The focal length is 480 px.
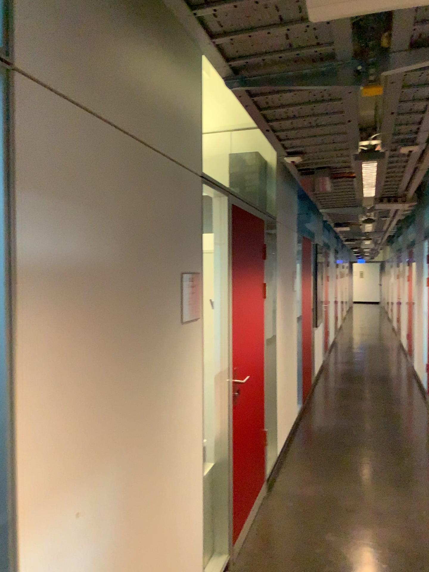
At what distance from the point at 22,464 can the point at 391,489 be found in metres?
3.41

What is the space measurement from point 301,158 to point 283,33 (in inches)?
53.0

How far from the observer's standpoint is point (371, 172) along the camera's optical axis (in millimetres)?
2934

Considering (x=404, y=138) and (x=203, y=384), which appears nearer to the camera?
(x=404, y=138)

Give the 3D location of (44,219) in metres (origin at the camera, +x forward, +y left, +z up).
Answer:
(1.15, 0.41, 0.15)

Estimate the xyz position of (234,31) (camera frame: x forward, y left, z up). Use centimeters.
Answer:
(124, -5, 65)

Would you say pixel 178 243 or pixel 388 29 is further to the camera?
pixel 178 243

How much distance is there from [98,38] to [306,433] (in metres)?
4.47

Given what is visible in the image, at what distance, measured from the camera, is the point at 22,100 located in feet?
3.50

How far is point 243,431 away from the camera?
3225mm

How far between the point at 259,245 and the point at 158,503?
2.07 m

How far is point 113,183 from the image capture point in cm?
149

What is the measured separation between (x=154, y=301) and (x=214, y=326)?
0.94m

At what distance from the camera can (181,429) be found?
2066 millimetres

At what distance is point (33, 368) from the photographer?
43.8 inches

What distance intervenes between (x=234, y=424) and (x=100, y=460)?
179cm

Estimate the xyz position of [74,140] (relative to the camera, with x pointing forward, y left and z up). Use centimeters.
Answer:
(127, 37, 37)

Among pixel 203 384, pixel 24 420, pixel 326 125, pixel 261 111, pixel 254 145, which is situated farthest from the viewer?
pixel 254 145

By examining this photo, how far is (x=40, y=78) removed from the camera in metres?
1.13

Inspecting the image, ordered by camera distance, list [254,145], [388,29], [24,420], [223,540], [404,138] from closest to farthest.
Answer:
1. [24,420]
2. [388,29]
3. [404,138]
4. [223,540]
5. [254,145]

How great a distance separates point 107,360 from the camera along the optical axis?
4.73 ft

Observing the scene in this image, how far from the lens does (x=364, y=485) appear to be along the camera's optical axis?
3.78 metres
